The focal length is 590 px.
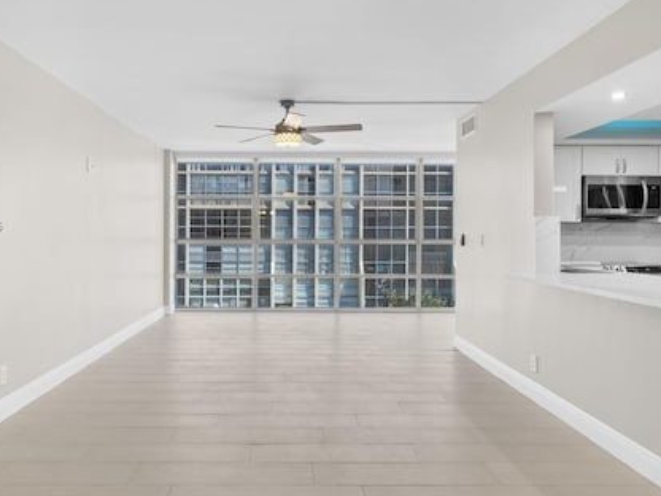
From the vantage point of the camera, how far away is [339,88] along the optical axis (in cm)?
514

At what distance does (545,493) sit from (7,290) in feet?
11.9

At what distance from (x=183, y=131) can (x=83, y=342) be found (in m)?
2.98

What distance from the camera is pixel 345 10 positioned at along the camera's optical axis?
3356mm

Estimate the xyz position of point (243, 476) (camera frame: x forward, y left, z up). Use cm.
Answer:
(319, 47, -122)

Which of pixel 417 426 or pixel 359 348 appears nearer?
pixel 417 426

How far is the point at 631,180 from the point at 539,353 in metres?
2.57

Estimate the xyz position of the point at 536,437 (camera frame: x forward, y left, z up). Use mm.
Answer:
(3868, -1309, -1208)

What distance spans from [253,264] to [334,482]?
6724mm

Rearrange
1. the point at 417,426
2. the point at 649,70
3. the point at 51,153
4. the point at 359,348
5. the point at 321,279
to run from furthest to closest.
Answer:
the point at 321,279, the point at 359,348, the point at 51,153, the point at 417,426, the point at 649,70

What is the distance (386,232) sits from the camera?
9848 mm

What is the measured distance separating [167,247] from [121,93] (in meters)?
4.21

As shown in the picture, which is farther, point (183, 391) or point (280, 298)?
point (280, 298)

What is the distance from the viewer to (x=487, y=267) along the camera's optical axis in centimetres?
585

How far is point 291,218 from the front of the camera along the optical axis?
31.9 ft

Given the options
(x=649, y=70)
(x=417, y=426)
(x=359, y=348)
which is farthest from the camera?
(x=359, y=348)

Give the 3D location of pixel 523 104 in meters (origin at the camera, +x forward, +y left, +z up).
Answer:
(4.81, -1.56, 1.17)

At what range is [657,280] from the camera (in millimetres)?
3793

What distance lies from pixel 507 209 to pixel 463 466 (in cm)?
259

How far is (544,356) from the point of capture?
15.0ft

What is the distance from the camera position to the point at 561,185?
20.4 feet

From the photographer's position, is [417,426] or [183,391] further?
[183,391]

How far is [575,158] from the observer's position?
616 cm
